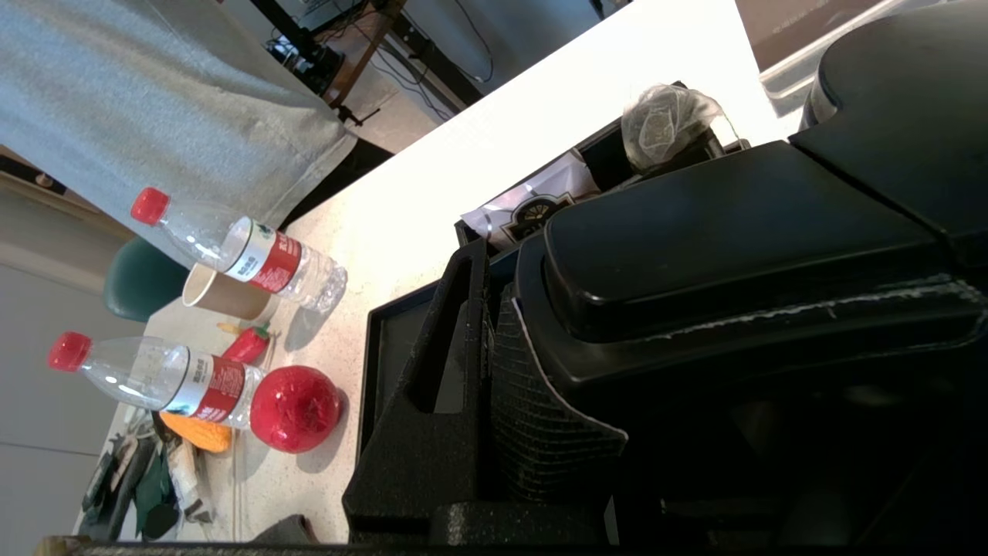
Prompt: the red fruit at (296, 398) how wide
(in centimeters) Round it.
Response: about 8 centimeters

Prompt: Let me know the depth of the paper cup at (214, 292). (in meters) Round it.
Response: about 0.60 meters

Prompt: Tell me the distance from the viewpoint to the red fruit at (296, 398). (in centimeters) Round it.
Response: about 44 centimeters

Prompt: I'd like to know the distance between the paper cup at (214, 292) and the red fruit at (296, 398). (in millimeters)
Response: about 242 millimeters

